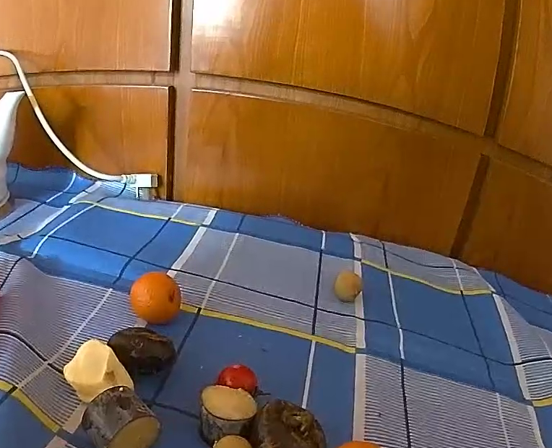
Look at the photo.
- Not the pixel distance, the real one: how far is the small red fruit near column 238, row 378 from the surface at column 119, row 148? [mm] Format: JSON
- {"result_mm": 401}
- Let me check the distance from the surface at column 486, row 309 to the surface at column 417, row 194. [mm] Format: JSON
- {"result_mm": 169}
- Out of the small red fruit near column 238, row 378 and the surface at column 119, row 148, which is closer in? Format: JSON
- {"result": "small red fruit near column 238, row 378"}
